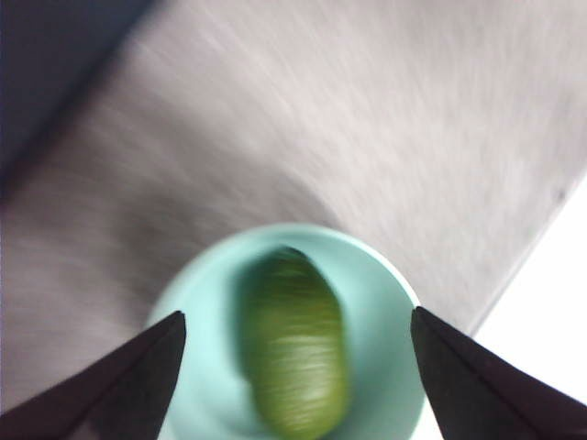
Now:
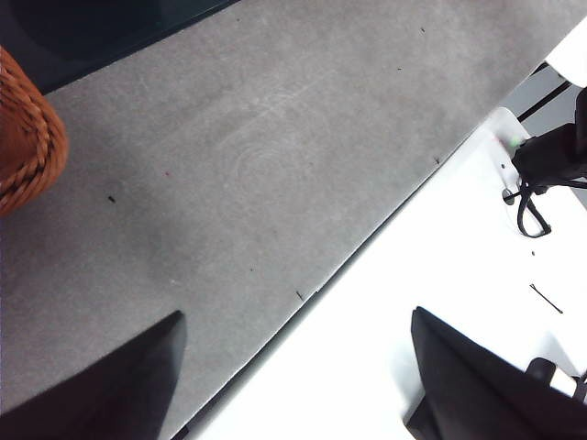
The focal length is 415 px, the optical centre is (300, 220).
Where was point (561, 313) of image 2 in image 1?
out of view
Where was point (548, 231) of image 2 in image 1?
out of view
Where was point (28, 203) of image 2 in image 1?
out of view
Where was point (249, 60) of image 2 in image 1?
[199, 133]
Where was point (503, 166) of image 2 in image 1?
out of view
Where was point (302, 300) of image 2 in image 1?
out of view
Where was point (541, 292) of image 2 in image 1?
out of view
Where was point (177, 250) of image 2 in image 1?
out of view
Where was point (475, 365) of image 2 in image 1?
on the gripper
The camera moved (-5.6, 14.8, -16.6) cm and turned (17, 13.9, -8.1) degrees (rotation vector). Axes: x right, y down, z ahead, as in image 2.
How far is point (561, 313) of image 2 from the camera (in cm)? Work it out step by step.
Match in image 1: out of view, so can't triangulate
Depth by eye ≈ 47.3 cm
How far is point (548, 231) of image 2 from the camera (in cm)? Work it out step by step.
Match in image 1: out of view, so can't triangulate
Depth by eye ≈ 48.9 cm
